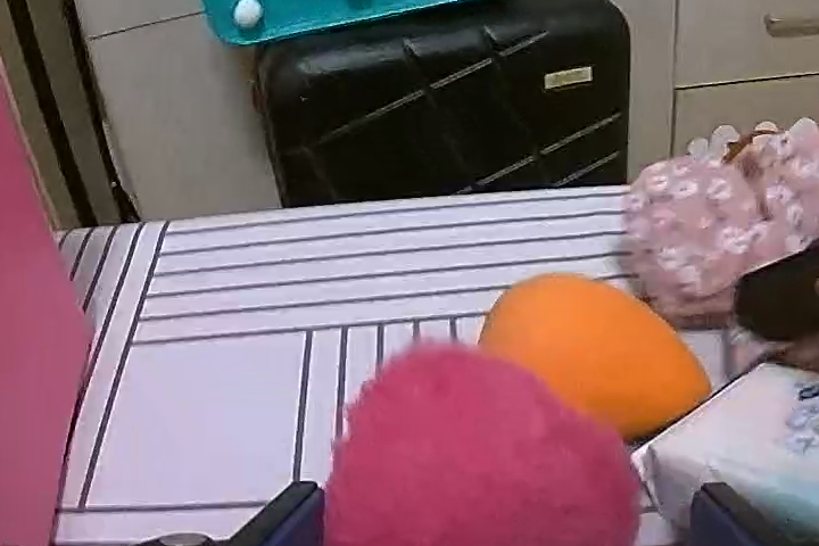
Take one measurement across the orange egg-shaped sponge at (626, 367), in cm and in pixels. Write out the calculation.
Real size ≈ 4.8 cm
Opposite edges: (507, 290), (692, 410)
Size in pixels = sqrt((692 - 507)^2 + (410 - 290)^2) = 221 px
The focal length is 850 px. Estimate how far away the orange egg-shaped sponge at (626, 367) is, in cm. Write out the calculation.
Depth = focal length * real size / size in pixels = 850 * 4.8 / 221 = 18.5 cm
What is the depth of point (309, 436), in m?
0.201
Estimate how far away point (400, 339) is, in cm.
22.6
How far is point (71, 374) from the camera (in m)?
0.206
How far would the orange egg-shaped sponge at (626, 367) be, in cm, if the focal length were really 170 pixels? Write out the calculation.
Depth = focal length * real size / size in pixels = 170 * 4.8 / 221 = 3.7 cm
